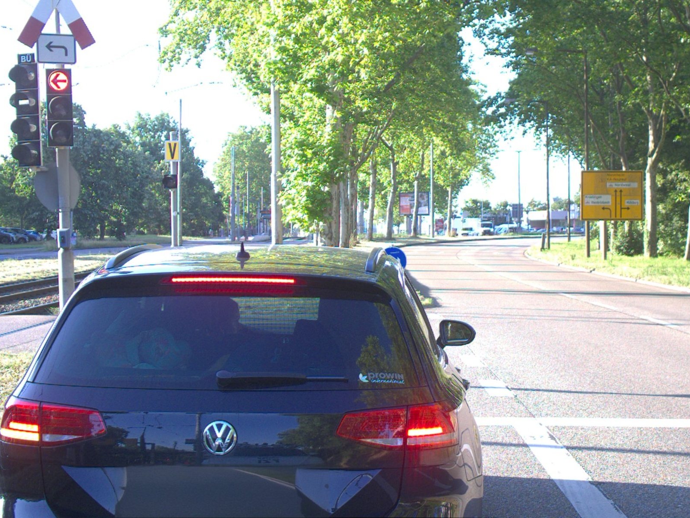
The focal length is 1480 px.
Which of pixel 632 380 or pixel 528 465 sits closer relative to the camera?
pixel 528 465

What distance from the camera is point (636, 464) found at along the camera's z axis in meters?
9.95

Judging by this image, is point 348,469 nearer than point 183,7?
Yes

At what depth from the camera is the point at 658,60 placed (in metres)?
72.8

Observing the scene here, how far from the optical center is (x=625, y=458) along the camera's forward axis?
1012 centimetres

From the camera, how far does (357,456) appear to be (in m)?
4.75

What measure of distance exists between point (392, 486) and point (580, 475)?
495 centimetres

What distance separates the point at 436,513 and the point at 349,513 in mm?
313

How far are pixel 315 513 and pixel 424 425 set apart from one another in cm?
47

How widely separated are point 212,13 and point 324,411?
60.4 m

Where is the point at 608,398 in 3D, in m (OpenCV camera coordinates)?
(2.46, 1.30, 13.79)

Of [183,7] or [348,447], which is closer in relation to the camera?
[348,447]

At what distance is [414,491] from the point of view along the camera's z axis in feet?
15.8

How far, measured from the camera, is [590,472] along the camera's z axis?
9.51 metres

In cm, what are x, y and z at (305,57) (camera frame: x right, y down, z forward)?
(-110, -560, 4133)

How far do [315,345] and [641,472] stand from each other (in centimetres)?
529

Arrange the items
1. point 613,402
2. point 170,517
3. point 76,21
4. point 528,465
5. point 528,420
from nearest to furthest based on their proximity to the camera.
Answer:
1. point 170,517
2. point 528,465
3. point 528,420
4. point 613,402
5. point 76,21

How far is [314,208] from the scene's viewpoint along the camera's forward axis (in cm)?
4054

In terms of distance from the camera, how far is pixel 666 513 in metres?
8.18

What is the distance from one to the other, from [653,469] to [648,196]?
5875 cm

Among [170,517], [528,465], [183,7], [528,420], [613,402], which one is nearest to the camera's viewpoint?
[170,517]

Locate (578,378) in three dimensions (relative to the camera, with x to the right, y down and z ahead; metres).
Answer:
(2.48, 1.26, 15.71)

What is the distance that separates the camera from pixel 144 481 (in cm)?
480
